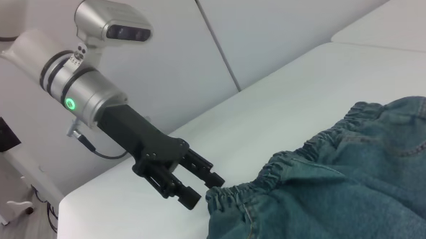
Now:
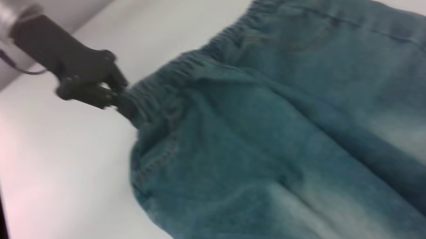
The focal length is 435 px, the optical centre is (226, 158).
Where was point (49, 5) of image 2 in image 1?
[146, 109]
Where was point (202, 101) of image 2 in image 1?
[290, 197]
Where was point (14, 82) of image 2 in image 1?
[100, 175]
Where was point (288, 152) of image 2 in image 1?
out of view
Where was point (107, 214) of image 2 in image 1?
out of view
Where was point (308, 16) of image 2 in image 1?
[416, 124]
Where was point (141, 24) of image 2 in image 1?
[229, 130]
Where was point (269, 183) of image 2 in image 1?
out of view
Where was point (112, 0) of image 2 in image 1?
[203, 111]
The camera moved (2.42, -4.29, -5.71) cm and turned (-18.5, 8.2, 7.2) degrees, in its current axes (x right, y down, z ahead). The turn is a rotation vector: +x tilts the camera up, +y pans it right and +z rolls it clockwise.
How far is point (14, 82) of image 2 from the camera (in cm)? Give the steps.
In image 1: (100, 175)
Lens distortion: small
Corrected for the turn = (100, 175) rotated by (18.5, -8.2, -7.2) degrees = (17, 50)
Shift in y = 50 - 82 = -32 px
Pixels from centre = 50 - 158 = -108 px
Depth = (focal length · move down - pixels from centre · move ahead) / shift = (435 · (-4.29) - (-108) · (-5.71)) / (-32) = (-1866.15 - 616.68) / (-32) = -2482.83 / (-32) = 77.6 cm
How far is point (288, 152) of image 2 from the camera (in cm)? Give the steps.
In image 1: out of view, so can't triangulate
Depth ≈ 41.1 cm
